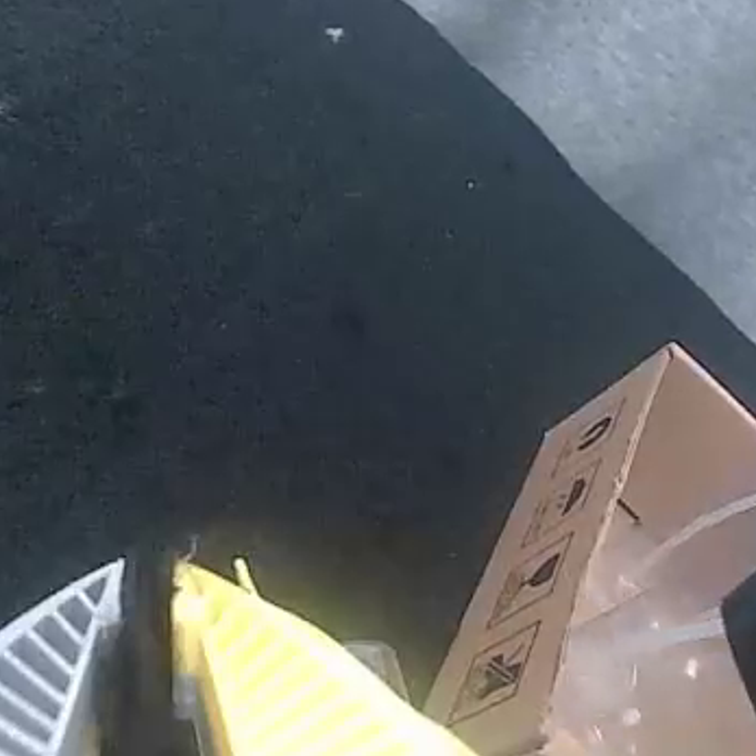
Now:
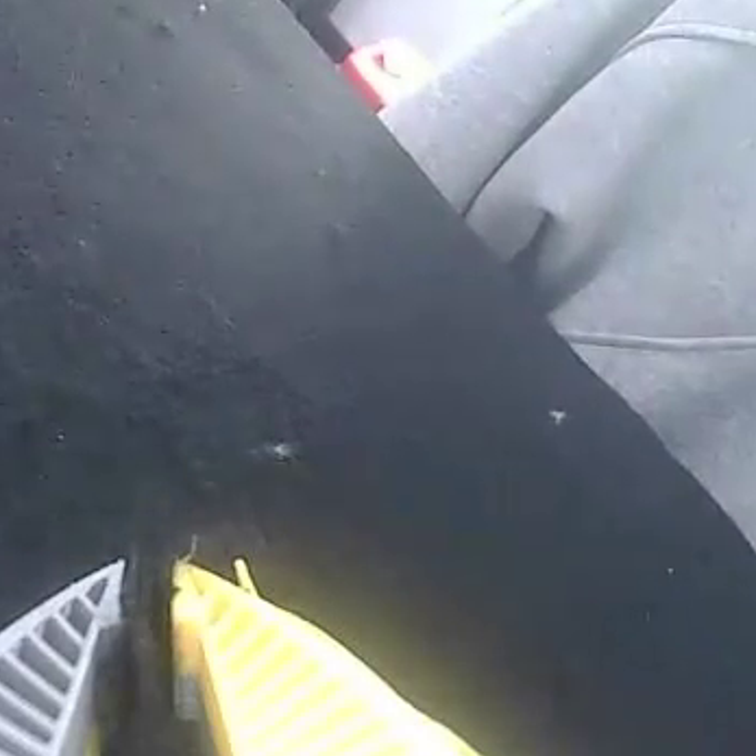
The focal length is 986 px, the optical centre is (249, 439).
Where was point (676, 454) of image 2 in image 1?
[478, 67]
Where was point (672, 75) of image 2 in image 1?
out of view
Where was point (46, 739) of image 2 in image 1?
on the gripper
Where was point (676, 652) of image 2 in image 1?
[476, 270]
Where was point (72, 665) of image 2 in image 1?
on the gripper
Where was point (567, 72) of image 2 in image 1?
out of view
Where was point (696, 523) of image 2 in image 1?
[495, 135]
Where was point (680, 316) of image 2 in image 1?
out of view
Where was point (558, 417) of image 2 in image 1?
[335, 36]
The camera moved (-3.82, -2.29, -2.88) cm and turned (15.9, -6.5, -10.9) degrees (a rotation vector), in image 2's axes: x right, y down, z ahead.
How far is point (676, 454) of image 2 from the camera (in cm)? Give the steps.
In image 1: (478, 67)
Lens distortion: small
Corrected for the turn = (478, 67) rotated by (-15.9, 6.5, 10.9) degrees = (623, 406)
Shift in x = 623 − 676 = -53 px
Pixels from centre = 623 − 249 = 374 px
Depth = (focal length × move right − pixels from centre × move ahead) / shift = (986 × (-3.82) − 374 × (-2.88)) / (-53) = (-3766.52 − (-1077.12)) / (-53) = -2689.4 / (-53) = 50.7 cm
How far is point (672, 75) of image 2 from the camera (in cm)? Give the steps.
In image 1: out of view, so can't triangulate
Depth ≈ 49.2 cm
